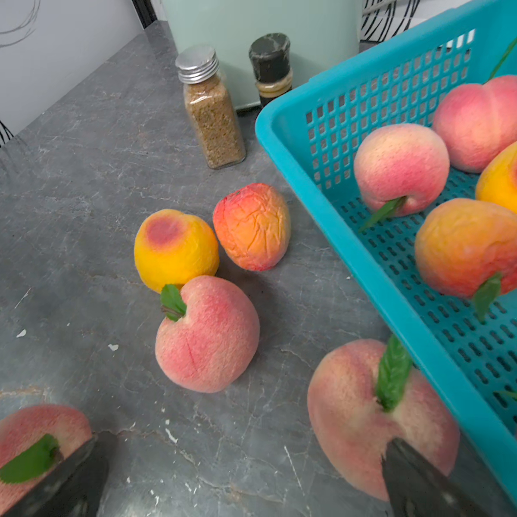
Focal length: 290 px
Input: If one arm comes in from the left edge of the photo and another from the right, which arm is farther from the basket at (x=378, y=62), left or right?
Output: left
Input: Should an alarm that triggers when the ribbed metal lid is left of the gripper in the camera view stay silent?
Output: no
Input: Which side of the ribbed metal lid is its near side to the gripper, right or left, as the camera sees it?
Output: right
